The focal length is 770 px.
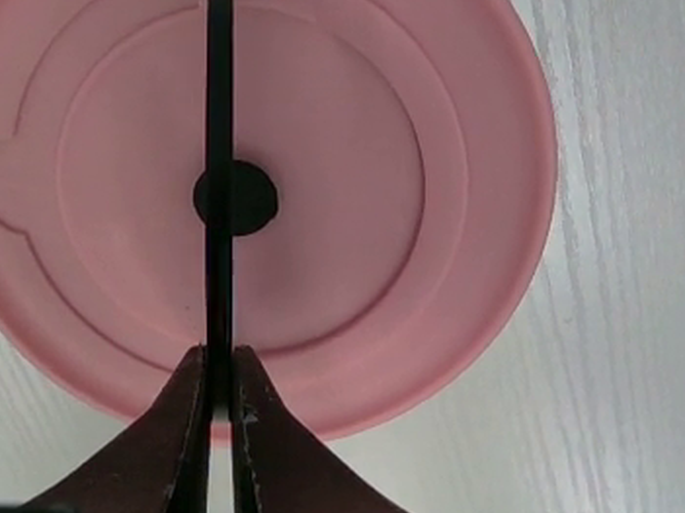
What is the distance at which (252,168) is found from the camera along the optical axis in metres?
0.17

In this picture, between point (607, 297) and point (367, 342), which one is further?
point (607, 297)

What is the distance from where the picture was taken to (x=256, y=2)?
156mm

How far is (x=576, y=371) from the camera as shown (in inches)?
10.09

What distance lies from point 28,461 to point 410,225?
0.18 meters

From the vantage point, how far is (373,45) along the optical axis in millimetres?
160

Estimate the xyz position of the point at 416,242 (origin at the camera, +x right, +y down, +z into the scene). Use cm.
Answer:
(1.6, -0.3, 17.2)

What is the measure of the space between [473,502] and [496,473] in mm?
15

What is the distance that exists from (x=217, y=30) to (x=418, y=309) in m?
0.07

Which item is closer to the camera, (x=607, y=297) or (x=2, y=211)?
(x=2, y=211)

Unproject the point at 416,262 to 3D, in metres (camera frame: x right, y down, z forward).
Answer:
(0.016, 0.001, 0.173)

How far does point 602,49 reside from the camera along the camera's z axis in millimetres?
212

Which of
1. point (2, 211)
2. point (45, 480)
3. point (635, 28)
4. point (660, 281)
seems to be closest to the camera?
point (2, 211)

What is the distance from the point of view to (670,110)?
0.22 meters

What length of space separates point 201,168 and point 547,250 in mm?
117

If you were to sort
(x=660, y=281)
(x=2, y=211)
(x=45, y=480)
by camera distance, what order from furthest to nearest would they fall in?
(x=45, y=480)
(x=660, y=281)
(x=2, y=211)

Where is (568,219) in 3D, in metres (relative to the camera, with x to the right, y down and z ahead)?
(0.065, -0.011, 0.233)

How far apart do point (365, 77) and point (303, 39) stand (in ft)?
0.05

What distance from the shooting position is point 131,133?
0.535 ft

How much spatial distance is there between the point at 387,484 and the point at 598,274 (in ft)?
0.34

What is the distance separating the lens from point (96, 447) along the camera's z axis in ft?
0.87

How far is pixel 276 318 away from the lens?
177 mm

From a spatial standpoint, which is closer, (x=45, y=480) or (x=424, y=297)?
(x=424, y=297)
